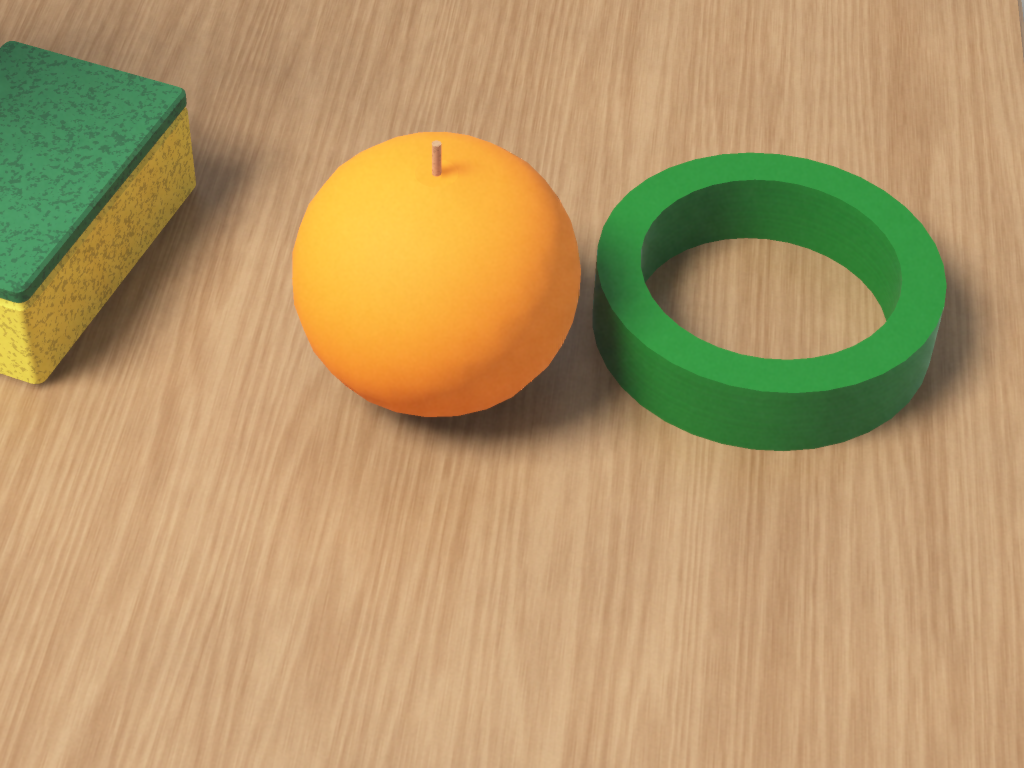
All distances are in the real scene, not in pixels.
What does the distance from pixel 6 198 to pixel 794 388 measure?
0.229 metres

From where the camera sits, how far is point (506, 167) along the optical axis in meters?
0.541

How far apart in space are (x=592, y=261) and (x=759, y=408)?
0.089 meters

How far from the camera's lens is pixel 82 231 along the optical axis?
570mm

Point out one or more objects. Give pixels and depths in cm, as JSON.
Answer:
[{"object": "sponge", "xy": [78, 193], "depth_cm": 57.4}]

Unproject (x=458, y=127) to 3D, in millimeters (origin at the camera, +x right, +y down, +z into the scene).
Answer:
(-18, -84, 661)

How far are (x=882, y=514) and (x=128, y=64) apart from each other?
0.301 meters

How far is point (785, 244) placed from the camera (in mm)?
626

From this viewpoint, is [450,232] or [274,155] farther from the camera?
[274,155]

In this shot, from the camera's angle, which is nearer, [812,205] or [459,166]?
[459,166]

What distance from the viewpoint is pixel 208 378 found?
1.902ft

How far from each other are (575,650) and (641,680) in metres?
0.019

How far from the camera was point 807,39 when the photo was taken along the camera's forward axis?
69.9 centimetres

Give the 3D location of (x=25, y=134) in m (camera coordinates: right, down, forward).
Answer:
(-0.143, -0.073, 0.591)

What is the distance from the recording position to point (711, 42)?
0.696m

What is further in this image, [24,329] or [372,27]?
[372,27]

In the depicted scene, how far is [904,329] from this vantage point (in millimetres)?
567

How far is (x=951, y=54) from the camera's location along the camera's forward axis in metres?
0.695
